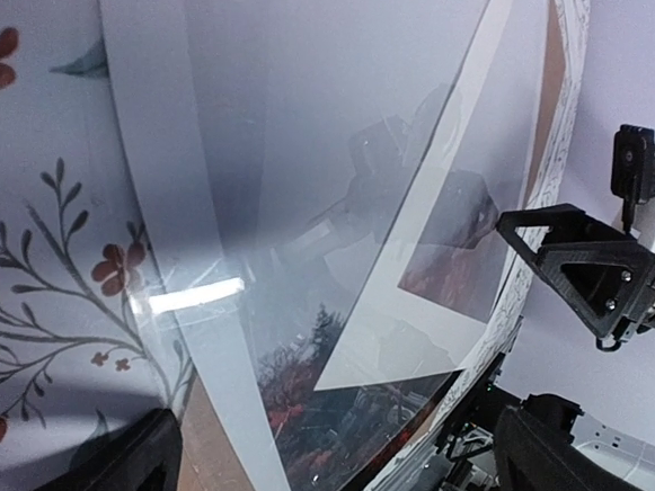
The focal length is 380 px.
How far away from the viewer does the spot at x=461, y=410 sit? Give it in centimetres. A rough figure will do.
Around 44 centimetres.
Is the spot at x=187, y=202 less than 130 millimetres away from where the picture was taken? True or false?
True
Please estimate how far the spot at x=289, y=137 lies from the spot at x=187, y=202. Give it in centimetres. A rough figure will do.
It comes to 3 centimetres.
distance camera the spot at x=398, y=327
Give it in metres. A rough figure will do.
It's 0.18 metres away.
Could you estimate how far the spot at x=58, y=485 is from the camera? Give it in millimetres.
It's 52 millimetres away.
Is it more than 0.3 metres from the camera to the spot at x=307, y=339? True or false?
False
